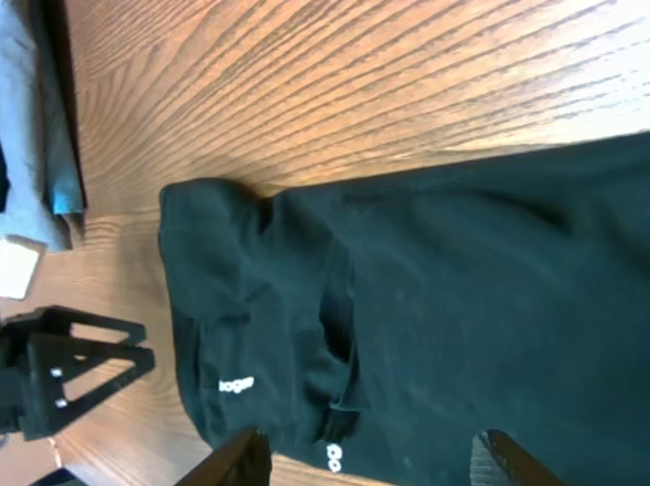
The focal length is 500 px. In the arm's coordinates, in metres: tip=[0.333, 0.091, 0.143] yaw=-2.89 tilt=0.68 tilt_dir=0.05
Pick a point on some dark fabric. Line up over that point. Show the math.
Dark fabric: pixel (534, 295)
Where the gripper would land: (586, 280)
Error right in the image: about -0.019 m
Error up in the image: about -0.011 m
Image right, in the arm's axes = (cos(yaw), sin(yaw)) = (cos(-2.89), sin(-2.89)) = (-0.969, -0.249)
Image up, in the arm's axes = (-sin(yaw), cos(yaw)) = (0.249, -0.969)
Move = error right * image right + error up * image up = -0.019 * (-0.969, -0.249) + (-0.011) * (0.249, -0.969) = (0.016, 0.015) m
Goal = tip + move = (0.333, 0.091) + (0.016, 0.015) = (0.349, 0.106) m
Length of the move = sqrt(0.016^2 + 0.015^2) = 0.022 m
Lined up to begin with (within 0.02 m)? 0.022 >= 0.02, so no
